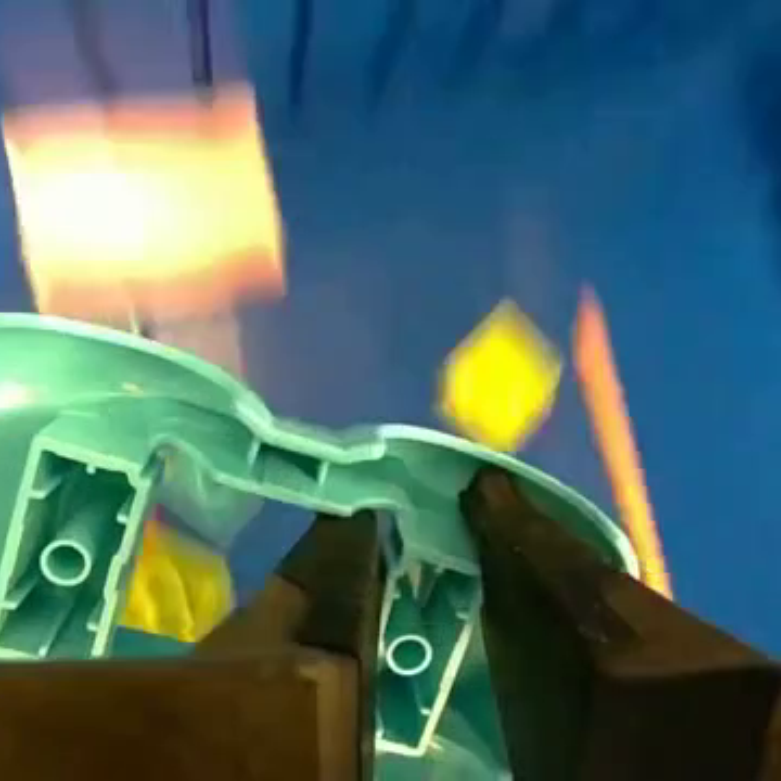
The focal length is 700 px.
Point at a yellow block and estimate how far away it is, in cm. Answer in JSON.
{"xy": [497, 382], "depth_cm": 27.0}
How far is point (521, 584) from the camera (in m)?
0.075
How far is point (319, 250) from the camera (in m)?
0.265
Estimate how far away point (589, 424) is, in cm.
27.5
